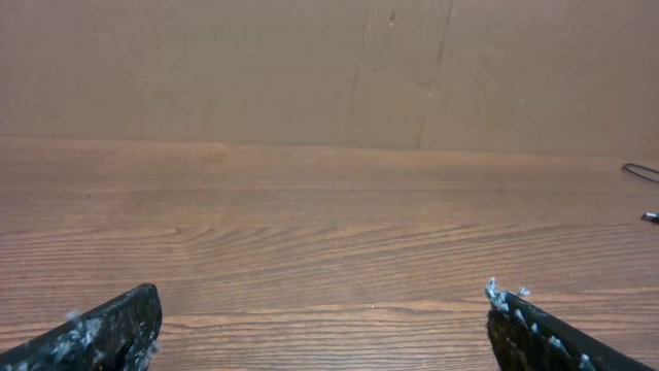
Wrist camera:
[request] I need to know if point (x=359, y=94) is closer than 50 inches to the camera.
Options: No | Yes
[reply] Yes
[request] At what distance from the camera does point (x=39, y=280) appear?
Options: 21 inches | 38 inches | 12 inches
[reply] 12 inches
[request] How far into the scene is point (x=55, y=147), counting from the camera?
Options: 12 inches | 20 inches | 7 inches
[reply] 20 inches
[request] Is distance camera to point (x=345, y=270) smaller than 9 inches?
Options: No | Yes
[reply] No
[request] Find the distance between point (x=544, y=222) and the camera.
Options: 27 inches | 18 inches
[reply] 18 inches
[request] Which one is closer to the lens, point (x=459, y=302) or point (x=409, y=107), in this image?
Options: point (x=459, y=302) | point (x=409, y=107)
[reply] point (x=459, y=302)
